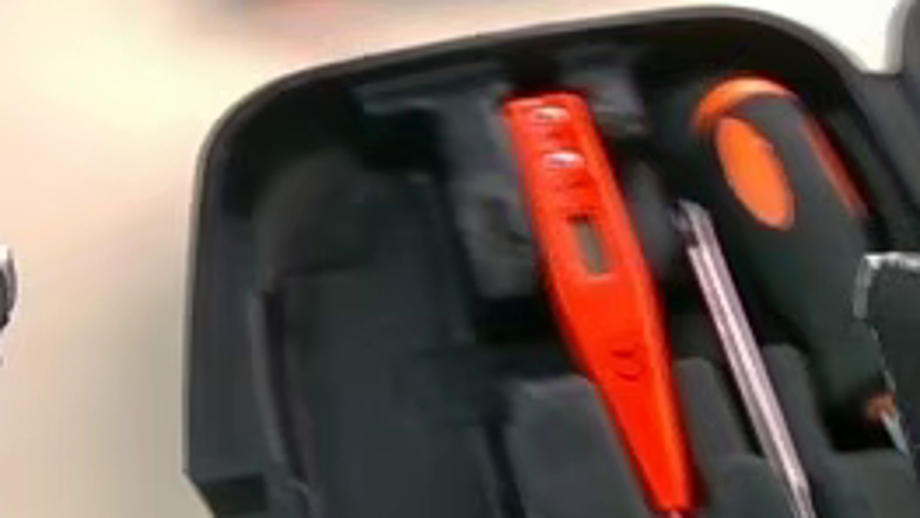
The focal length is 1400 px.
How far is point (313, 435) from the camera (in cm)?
26.1
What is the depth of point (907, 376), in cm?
9.6
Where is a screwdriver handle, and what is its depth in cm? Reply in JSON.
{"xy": [778, 197], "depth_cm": 26.7}
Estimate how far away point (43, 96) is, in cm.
34.7
